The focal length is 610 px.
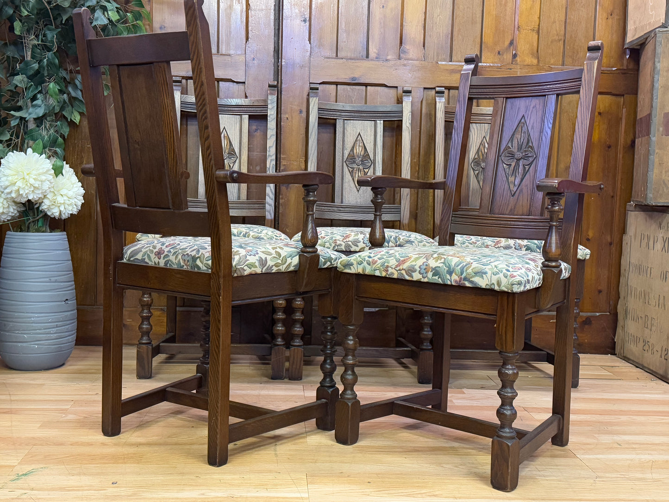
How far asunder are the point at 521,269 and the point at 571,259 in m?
0.34

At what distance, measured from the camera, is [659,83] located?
104 inches

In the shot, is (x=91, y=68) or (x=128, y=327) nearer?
(x=91, y=68)

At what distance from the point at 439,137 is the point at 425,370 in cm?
105

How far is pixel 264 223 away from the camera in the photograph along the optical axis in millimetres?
2932

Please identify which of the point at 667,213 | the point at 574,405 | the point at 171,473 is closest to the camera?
the point at 171,473

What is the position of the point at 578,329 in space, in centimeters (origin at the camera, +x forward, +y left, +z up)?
(303, -120, -39)

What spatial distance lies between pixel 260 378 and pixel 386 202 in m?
1.00

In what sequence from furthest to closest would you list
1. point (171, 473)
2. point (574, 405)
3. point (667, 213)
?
point (667, 213)
point (574, 405)
point (171, 473)

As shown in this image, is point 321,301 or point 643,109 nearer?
point 321,301

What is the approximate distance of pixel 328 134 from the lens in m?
2.90

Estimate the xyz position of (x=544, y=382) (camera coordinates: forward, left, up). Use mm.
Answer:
(2494, -857, -535)

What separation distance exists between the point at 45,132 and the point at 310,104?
1.13 m

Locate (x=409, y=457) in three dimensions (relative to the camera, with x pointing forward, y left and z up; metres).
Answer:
(1.66, -0.20, -0.56)

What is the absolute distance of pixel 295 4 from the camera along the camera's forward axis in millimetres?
2814

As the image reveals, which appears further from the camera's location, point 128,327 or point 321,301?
point 128,327

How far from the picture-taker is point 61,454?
5.24 feet

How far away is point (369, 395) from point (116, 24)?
1.85m

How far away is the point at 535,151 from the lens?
1840mm

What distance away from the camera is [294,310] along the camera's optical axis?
2691 mm

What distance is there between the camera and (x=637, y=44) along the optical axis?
283 cm

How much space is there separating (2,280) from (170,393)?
42.1 inches

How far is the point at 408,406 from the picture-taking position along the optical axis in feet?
5.83
